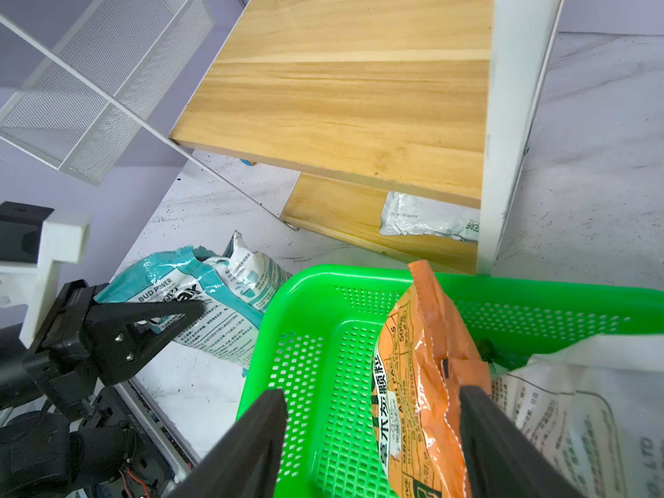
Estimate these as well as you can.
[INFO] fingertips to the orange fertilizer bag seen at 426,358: 0.079 m.
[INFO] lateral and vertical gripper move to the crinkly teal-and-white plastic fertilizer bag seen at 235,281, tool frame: Left 0.128 m; down 0.062 m.
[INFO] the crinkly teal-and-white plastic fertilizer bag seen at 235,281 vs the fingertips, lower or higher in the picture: Higher.
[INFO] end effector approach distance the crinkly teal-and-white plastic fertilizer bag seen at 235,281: 0.162 m.
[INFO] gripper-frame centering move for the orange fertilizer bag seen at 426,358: Right 0.034 m; down 0.042 m.
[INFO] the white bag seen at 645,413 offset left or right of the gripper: Right 0.081 m.
